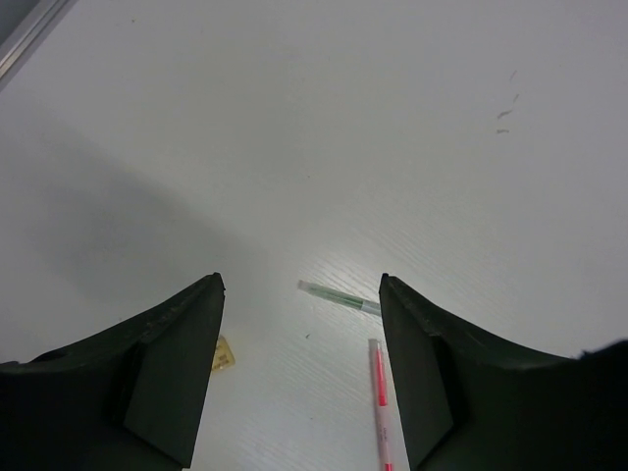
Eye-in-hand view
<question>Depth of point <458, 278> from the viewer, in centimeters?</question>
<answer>~34.2 cm</answer>
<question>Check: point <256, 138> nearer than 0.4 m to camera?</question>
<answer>yes</answer>
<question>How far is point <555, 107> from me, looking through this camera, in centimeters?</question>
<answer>~36.9 cm</answer>
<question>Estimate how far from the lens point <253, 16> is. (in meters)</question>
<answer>~0.324 m</answer>
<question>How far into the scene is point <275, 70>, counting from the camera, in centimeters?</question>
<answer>~32.5 cm</answer>
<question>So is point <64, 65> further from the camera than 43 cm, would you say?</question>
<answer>no</answer>
